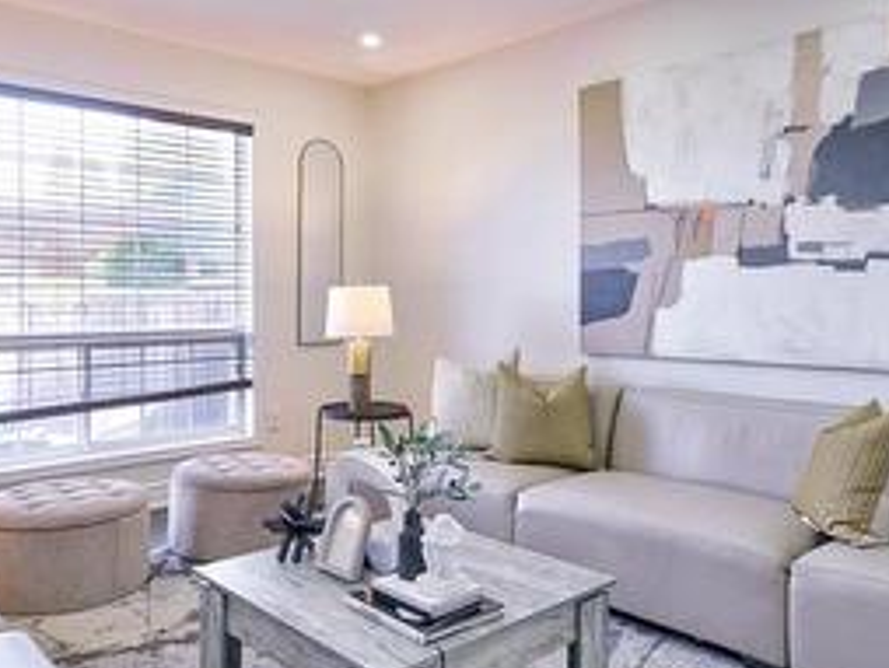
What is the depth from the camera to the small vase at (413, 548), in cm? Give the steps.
Edge pixels: (411, 507), (411, 580)
True size parallel to the image plane ≈ 19.9 cm
Apparent size = 580 − 507 = 73 px
Focal length ≈ 780 px
Distance from the camera = focal length × true size ÷ apparent size = 780 × 19.9 ÷ 73 = 212.6 cm
